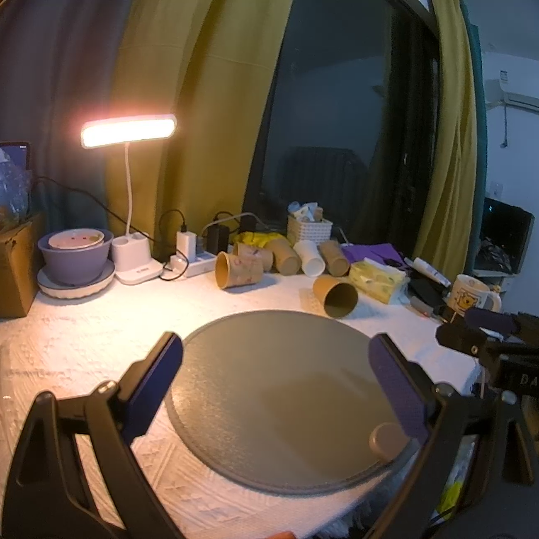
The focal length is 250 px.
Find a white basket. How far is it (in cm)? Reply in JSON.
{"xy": [317, 232], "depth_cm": 66.9}
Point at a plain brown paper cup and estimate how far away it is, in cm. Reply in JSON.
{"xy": [333, 257], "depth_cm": 62.0}
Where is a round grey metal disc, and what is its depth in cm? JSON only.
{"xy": [276, 399], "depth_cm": 25.9}
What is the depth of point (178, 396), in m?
0.239
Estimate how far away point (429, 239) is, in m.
1.069
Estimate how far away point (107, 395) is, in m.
0.065
